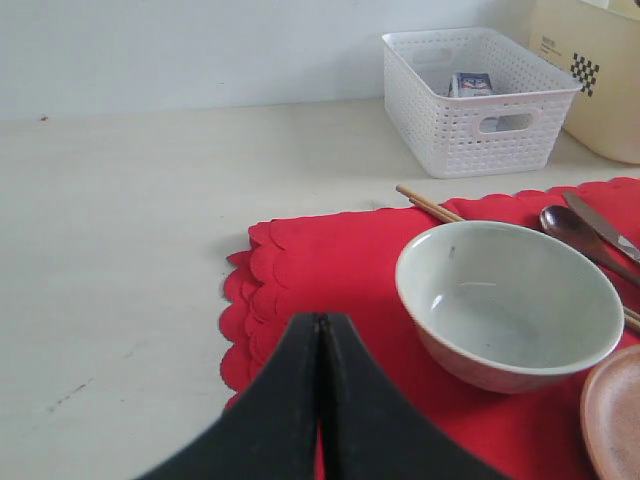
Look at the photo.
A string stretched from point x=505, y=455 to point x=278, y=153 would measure 378 millimetres.
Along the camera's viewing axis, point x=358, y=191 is 489 millimetres out.
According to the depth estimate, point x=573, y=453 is 268 millimetres from the camera.
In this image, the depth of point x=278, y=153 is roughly 554 millimetres.
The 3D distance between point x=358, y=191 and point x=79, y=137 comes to 349 millimetres.
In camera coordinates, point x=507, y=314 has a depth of 347 millimetres.
